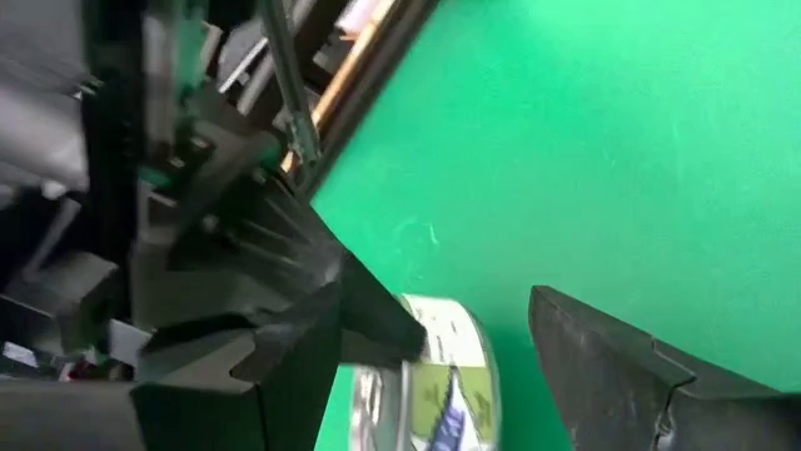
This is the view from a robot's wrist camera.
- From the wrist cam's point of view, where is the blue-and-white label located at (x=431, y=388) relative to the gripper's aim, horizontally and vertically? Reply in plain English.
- Move 0.2 centimetres to the left and 2.6 centimetres down to align with the blue-and-white label located at (x=431, y=388).
